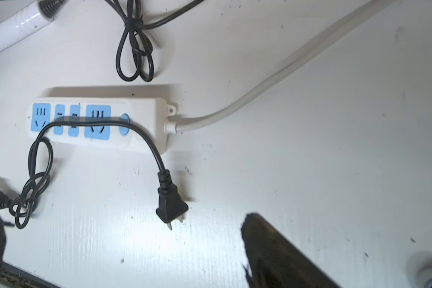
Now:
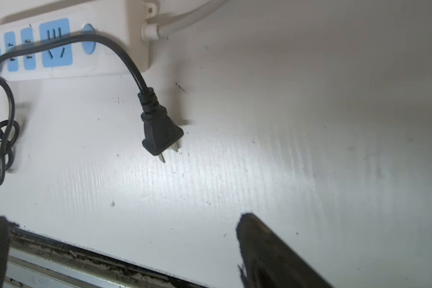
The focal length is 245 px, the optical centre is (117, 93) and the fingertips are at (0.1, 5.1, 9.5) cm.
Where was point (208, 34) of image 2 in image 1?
[213, 136]
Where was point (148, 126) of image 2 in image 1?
[162, 199]
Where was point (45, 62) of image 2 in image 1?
[87, 133]
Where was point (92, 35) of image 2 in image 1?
[128, 123]
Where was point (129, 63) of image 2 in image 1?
[154, 149]
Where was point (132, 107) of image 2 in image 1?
[148, 179]
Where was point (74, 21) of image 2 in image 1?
[115, 109]
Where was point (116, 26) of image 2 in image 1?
[147, 120]
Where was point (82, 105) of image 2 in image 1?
[107, 170]
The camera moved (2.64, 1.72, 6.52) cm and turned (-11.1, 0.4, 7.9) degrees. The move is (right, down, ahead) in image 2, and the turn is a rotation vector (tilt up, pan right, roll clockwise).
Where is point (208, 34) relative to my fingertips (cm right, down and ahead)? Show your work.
In image 1: (213, 136)
Lens distortion: small, but non-square pixels can throw off triangulation
Depth ≈ 16.3 cm
Right of the camera ≈ 6.1 cm
Down from the camera ≈ -3.7 cm
Offset = (right, down, depth) - fingertips = (6.1, -3.7, 16.3) - (0.1, 5.1, 9.5) = (6.0, -8.8, 6.8) cm
Would the fingertips close on that exact spot? no
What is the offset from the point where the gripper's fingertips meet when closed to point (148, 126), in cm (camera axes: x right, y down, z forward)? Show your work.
In image 1: (162, 199)
Lens distortion: small
Corrected for the turn = (162, 199) rotated by (11.1, -0.4, -7.9) degrees = (168, 140)
Parallax in x = 168 - 148 = 20 px
Pixels from centre = 168 - 117 = 51 px
Depth = (focal length * move right - pixels from centre * move ahead) / parallax = (245 * 2.64 - 51 * 6.52) / 20 = (646.8 - 332.52) / 20 = 314.28 / 20 = 15.7 cm
Right of the camera = (x - centre x) * depth / focal length = (148 - 117) * 15.7 / 245 = 2.0 cm
Down from the camera = (y - centre y) * depth / focal length = (126 - 93) * 15.7 / 245 = 2.1 cm
Offset = (right, down, depth) - fingertips = (2.0, 2.1, 15.7) - (0.1, 5.1, 9.5) = (1.9, -3.0, 6.2) cm
Would the fingertips close on that exact spot? no
